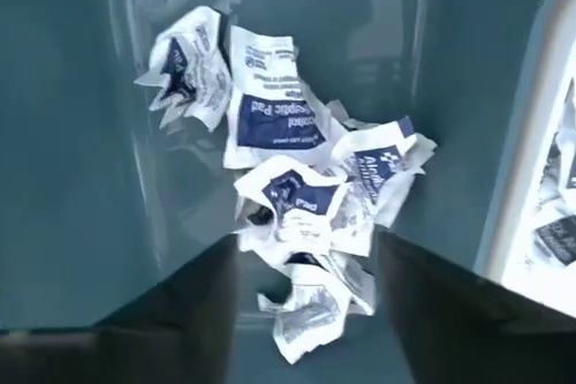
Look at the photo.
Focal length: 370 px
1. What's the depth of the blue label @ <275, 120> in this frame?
4.9 inches.
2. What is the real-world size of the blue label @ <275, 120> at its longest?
1.0 inches.
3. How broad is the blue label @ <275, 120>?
0.6 inches.
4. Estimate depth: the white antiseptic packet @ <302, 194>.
5.1 inches.
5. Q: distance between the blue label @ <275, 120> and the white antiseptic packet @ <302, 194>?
1.1 inches.
